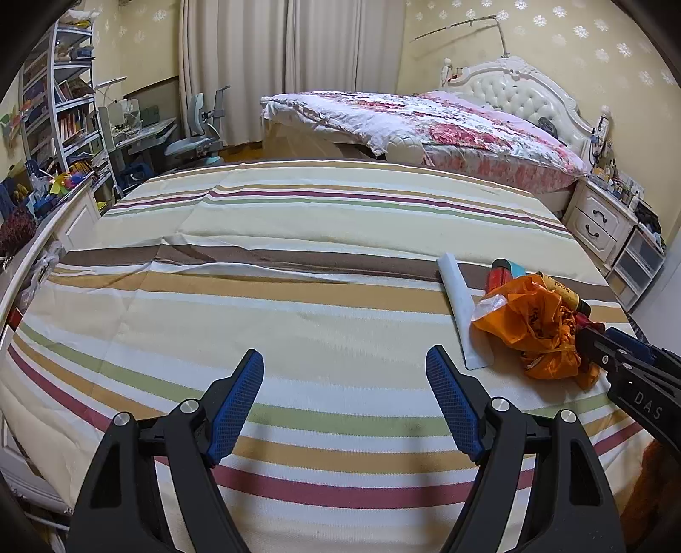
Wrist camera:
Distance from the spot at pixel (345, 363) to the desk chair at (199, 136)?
2270 millimeters
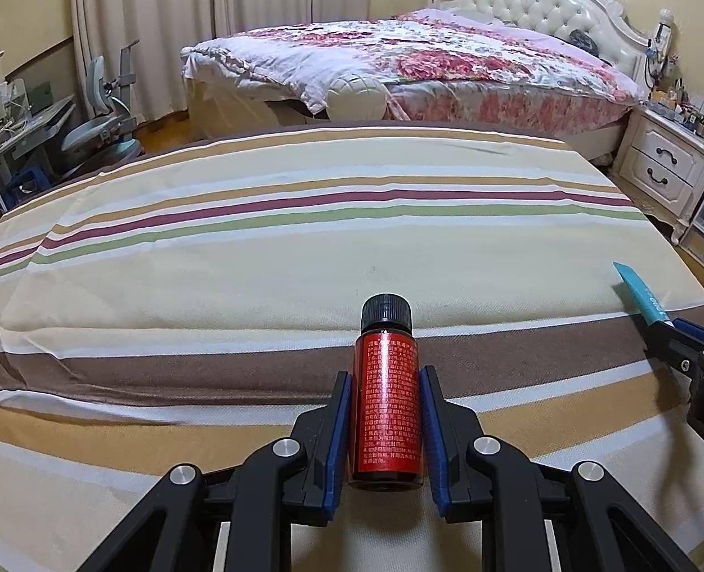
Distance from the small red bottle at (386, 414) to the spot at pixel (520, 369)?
74 millimeters
